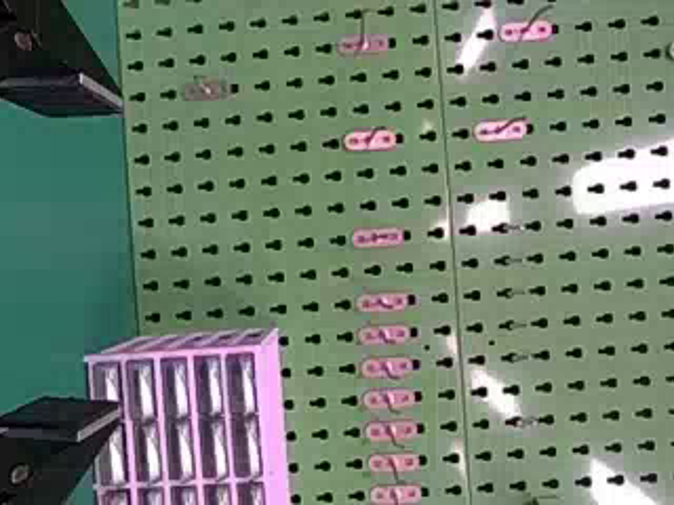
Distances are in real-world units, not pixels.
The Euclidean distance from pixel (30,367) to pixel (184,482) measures 0.228 m.
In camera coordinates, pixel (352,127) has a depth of 0.701 m.
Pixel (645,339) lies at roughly 0.695 m from the camera.
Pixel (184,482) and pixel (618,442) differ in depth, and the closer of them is pixel (184,482).
